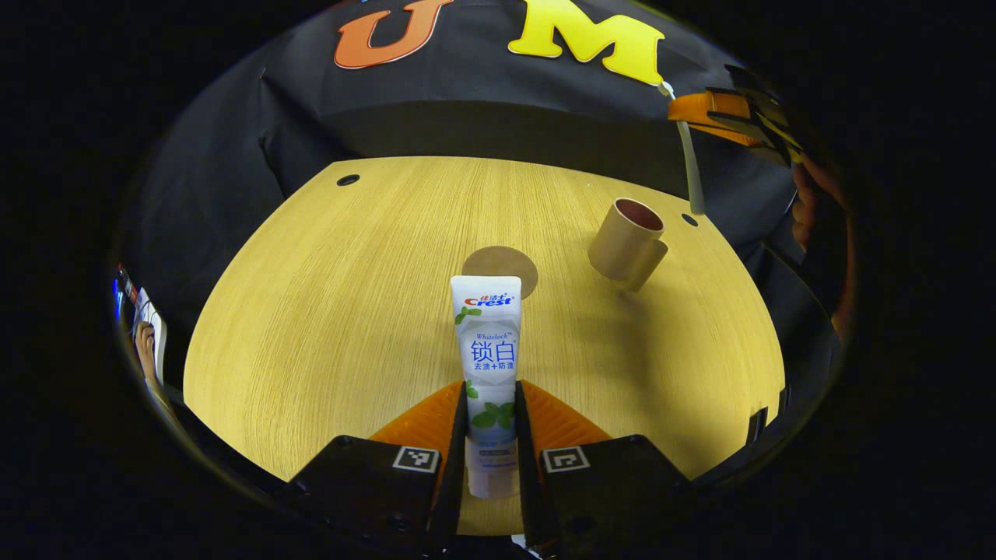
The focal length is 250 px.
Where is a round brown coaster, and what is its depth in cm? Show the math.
Location: (500, 267)
Edge pixels: (470, 254), (537, 281)
Apparent size = sqrt((537 - 470)^2 + (281 - 254)^2) = 72 px
Physical size: about 9.0 cm
Distance from the camera = focal length * physical size / apparent size = 250 * 9.0 / 72 = 31.2 cm
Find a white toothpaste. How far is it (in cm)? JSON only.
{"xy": [487, 343], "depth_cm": 12.8}
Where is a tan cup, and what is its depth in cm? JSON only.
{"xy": [627, 241], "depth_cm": 25.8}
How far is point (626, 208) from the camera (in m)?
0.283
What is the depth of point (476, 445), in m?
0.110
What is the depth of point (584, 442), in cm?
7.6
